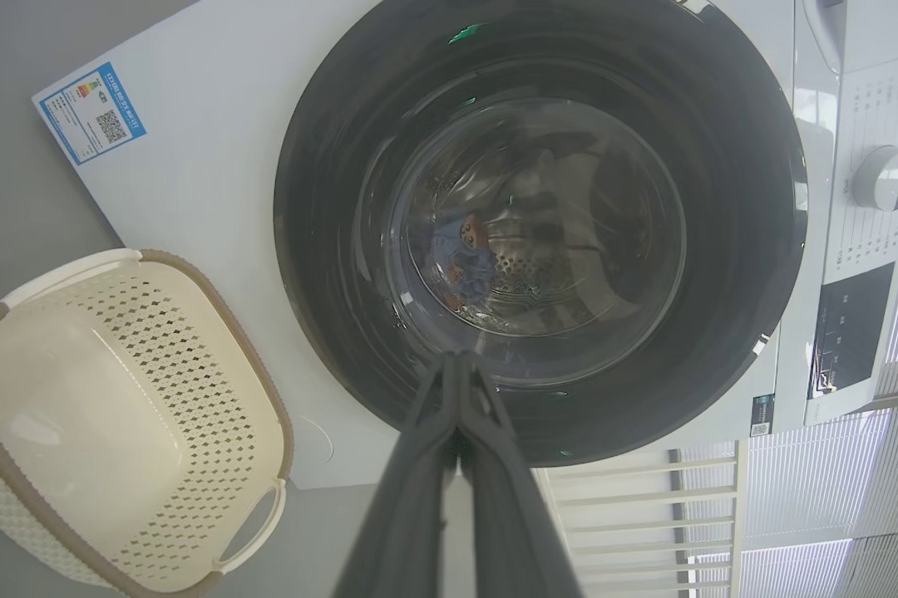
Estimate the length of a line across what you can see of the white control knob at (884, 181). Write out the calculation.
Actual size: about 5.2 cm
Opposite edges: (879, 209), (892, 145)
Apparent size = sqrt((892 - 879)^2 + (209 - 145)^2) = 65 px
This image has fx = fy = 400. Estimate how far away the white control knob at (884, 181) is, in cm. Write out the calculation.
Distance from the camera = focal length * actual size / apparent size = 400 * 5.2 / 65 = 32.0 cm
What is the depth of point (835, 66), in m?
0.296
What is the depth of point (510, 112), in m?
0.350
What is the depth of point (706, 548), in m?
1.448
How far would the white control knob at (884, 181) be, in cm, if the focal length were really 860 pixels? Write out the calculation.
Distance from the camera = focal length * actual size / apparent size = 860 * 5.2 / 65 = 68.8 cm
